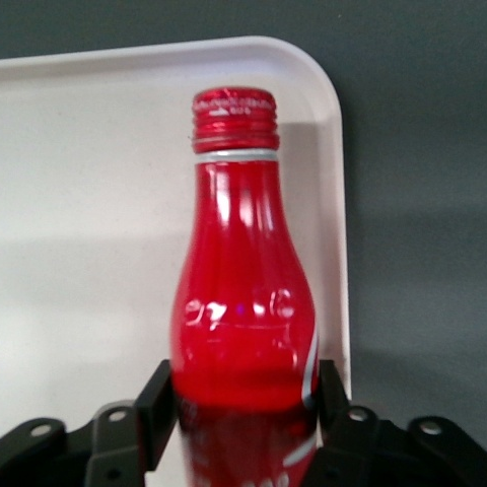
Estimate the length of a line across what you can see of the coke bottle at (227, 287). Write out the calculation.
Actual size ≈ 4.2 cm
Edge pixels: (178, 287), (308, 287)
Size in the image = 308 − 178 = 130 px
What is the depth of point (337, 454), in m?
0.082
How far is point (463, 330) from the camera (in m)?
0.171
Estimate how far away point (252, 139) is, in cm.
11.6
